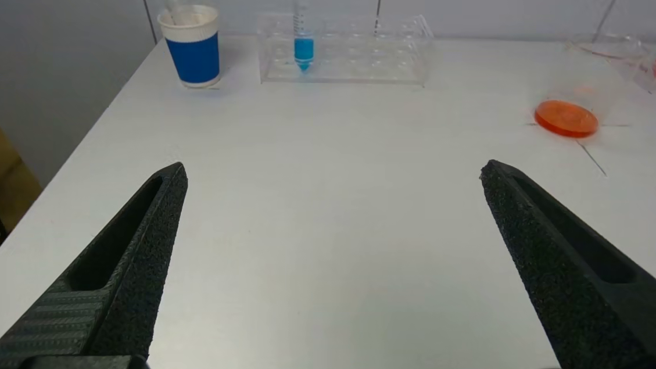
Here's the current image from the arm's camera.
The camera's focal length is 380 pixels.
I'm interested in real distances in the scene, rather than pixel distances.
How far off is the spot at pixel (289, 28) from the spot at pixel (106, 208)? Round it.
44 cm
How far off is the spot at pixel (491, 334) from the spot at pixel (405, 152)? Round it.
21 cm
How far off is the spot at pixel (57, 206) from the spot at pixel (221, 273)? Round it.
19 cm
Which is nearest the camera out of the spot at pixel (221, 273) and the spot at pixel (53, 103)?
the spot at pixel (221, 273)
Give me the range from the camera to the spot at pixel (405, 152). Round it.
44 cm
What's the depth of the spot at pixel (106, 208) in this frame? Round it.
36 cm
